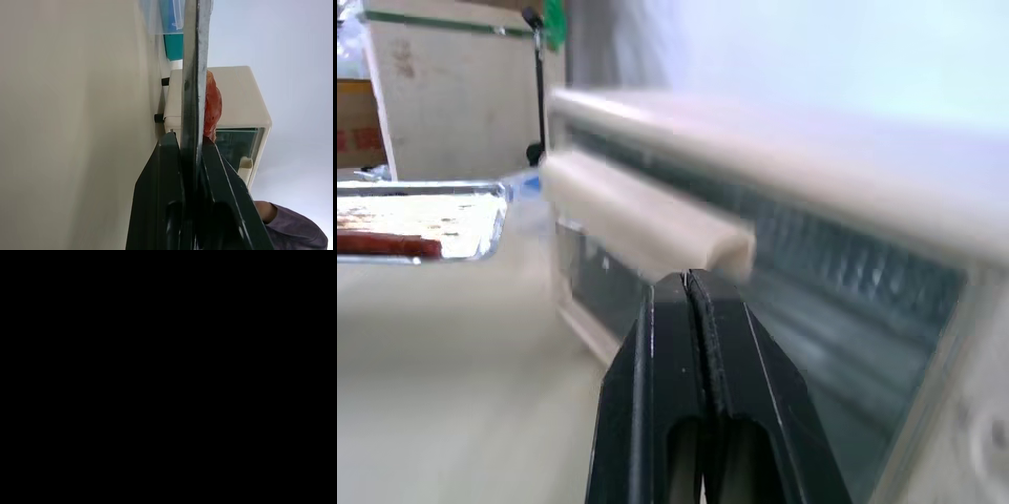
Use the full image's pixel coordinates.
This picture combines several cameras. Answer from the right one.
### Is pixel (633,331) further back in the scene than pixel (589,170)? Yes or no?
No

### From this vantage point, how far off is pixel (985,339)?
12.2cm from the camera.

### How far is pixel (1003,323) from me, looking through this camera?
The camera is 11.6cm from pixel (1003,323).

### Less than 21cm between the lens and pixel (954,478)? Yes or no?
Yes

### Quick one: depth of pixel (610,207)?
Depth: 20.9cm.

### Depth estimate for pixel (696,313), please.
Roughly 7.5cm.

